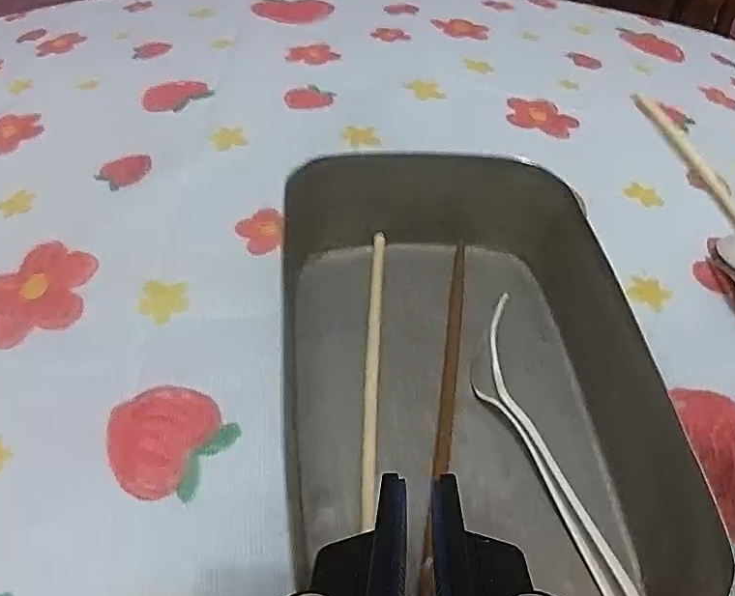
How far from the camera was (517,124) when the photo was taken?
0.390 meters

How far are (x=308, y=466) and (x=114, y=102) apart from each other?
0.322 m

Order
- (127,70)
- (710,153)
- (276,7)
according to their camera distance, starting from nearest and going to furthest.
(710,153) < (127,70) < (276,7)

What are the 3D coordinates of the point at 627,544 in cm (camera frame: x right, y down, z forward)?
(9.4, 9.0, 18.9)

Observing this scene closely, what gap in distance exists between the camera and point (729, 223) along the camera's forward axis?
13.11 inches

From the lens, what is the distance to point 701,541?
0.484 feet

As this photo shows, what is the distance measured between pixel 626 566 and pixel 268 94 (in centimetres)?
36.2

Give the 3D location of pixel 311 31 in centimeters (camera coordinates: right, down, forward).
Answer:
(-5.2, -23.6, 48.8)

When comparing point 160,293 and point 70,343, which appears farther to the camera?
point 160,293

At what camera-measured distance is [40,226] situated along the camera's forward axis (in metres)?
0.296

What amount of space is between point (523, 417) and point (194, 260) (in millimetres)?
169

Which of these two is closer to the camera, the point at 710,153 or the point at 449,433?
the point at 449,433

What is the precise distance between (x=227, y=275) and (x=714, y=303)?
0.824 ft

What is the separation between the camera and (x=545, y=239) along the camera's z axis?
0.266 metres

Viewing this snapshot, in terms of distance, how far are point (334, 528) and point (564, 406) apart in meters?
0.106

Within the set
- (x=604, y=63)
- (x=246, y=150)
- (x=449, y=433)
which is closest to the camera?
(x=449, y=433)

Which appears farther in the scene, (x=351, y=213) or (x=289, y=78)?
(x=289, y=78)

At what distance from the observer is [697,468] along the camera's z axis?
6.05 inches

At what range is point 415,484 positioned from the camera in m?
0.204

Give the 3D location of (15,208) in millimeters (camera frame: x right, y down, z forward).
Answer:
(-210, -57, 308)

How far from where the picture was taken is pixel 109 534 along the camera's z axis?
18.5cm

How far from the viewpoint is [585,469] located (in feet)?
0.692

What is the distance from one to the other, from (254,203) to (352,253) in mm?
68
